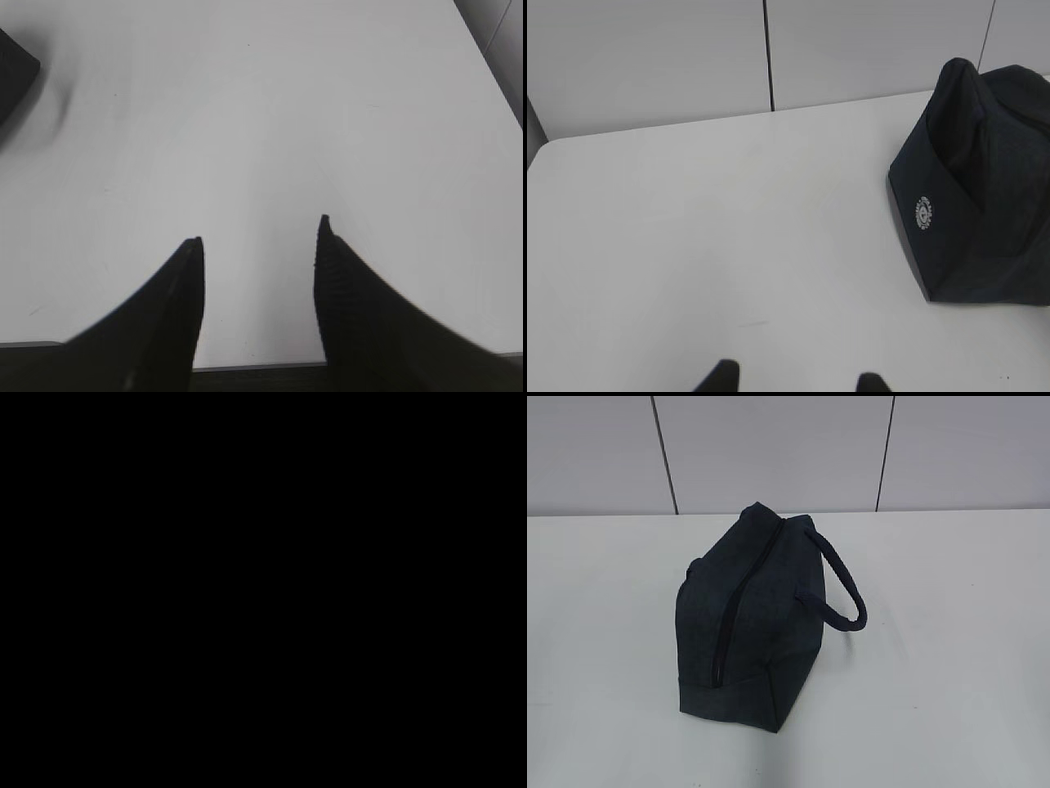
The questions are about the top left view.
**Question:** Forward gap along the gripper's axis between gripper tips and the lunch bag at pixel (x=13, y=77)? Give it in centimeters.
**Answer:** 35.9 centimeters

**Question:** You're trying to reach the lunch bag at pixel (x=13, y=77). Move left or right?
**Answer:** left

